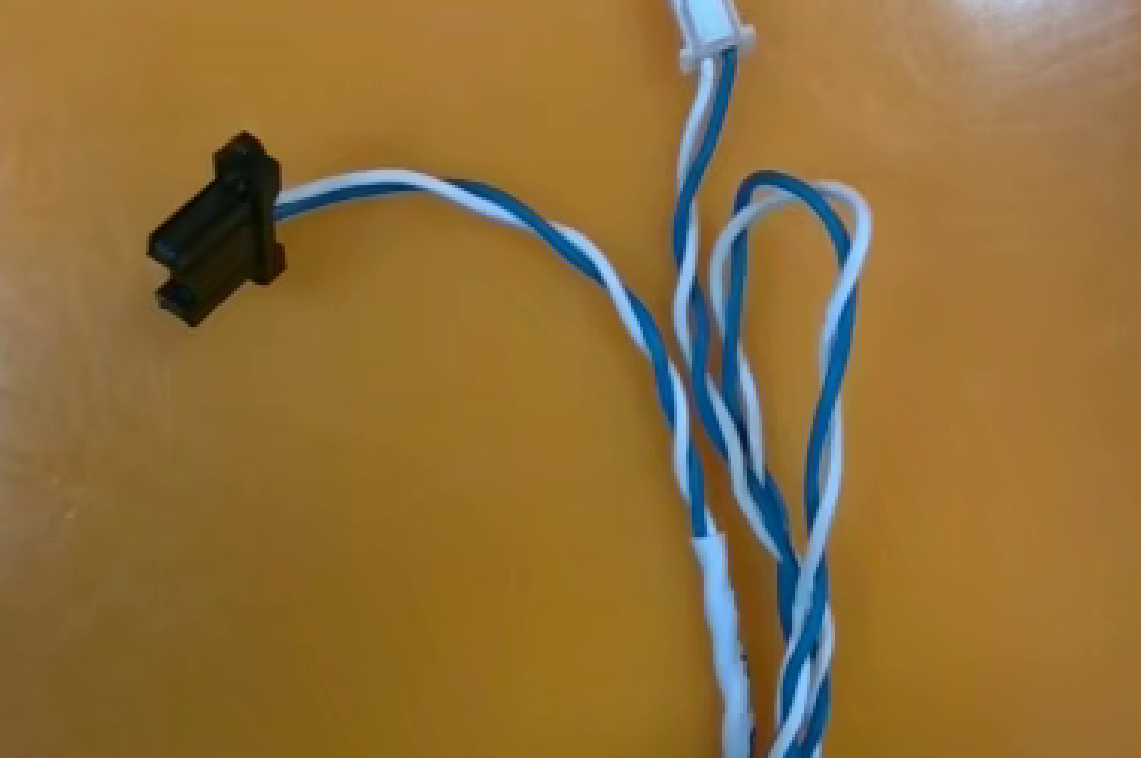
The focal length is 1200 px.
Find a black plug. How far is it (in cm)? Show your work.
Pixel: (229, 234)
Edges: (171, 311), (281, 170)
Apparent size = √((281 - 171)² + (311 - 170)²) = 179 px
Real size ≈ 1.3 cm
Depth = focal length × real size / apparent size = 1200 × 1.3 / 179 = 8.7 cm
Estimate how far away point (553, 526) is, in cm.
10.1
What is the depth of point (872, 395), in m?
0.100
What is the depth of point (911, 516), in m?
0.101
